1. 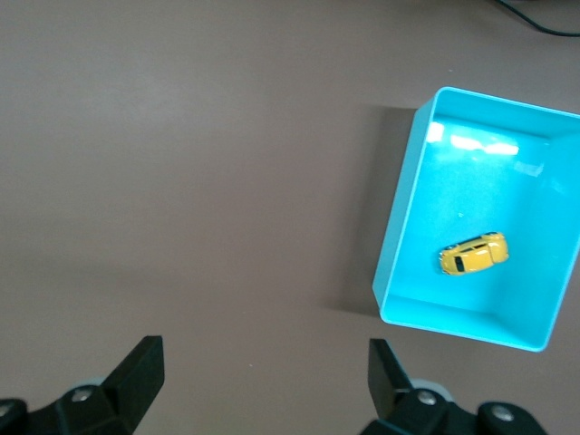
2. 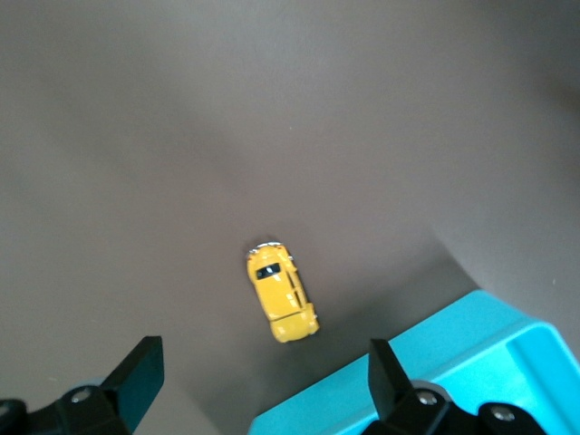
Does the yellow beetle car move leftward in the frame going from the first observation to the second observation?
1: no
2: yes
2
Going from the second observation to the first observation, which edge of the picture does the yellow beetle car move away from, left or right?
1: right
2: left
2
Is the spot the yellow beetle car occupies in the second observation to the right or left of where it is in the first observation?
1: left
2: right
1
